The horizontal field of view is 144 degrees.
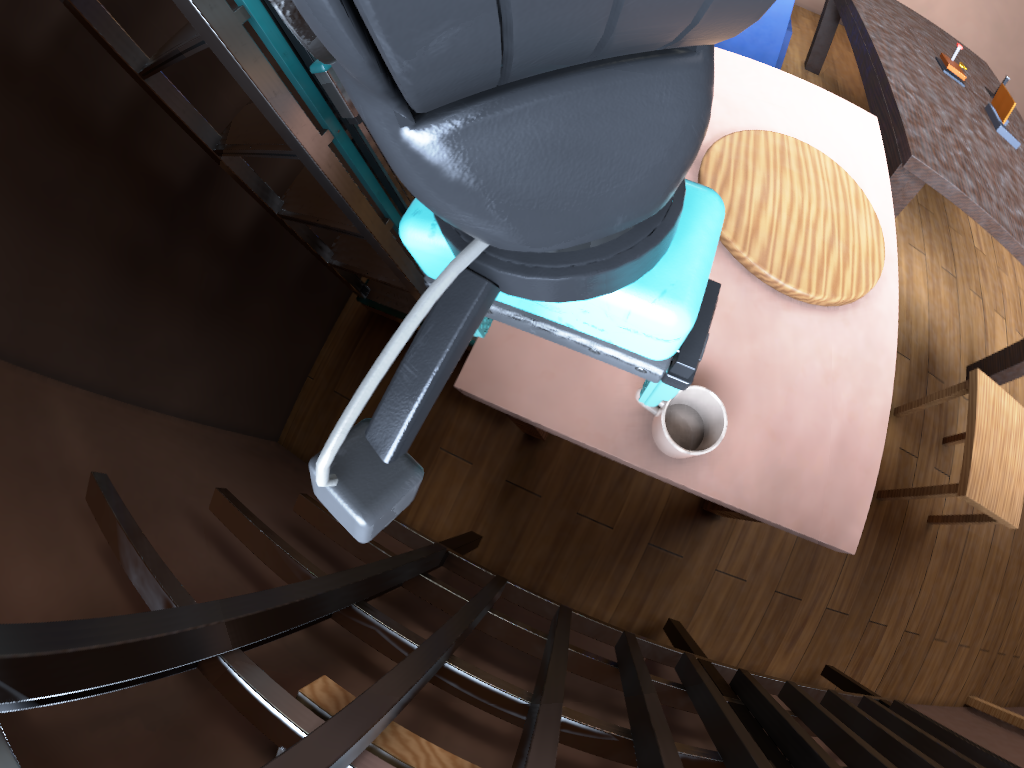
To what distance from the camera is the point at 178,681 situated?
0.734 ft

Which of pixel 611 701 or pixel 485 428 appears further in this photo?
pixel 485 428

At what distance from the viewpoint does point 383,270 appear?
104.2 centimetres

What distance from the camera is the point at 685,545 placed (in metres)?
1.091

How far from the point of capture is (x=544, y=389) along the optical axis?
547 millimetres

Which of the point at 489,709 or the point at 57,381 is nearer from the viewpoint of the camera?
the point at 489,709

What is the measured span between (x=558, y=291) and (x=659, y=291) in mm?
26

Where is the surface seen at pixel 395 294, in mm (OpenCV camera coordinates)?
(-392, -301, 1311)

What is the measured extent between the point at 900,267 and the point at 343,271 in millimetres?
2238

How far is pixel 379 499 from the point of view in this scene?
9.6 centimetres

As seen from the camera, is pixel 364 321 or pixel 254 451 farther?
pixel 364 321

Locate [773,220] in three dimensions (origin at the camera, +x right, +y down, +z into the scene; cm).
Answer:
(41.4, -25.9, 51.8)

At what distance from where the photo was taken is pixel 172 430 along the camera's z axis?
0.820m

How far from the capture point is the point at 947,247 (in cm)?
112.1

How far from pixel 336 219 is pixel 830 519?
1062 millimetres

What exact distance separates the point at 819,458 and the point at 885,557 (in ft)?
3.710

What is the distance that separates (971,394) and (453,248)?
142.9 centimetres

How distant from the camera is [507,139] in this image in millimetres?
63

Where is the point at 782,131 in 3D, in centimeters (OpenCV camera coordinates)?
(56.2, -52.4, 60.1)

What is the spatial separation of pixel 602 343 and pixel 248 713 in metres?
0.358

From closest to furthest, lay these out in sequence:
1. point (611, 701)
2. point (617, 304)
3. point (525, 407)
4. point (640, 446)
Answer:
point (617, 304) < point (640, 446) < point (525, 407) < point (611, 701)

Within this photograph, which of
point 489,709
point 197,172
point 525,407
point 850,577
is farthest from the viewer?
point 850,577

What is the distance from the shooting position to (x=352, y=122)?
500 millimetres
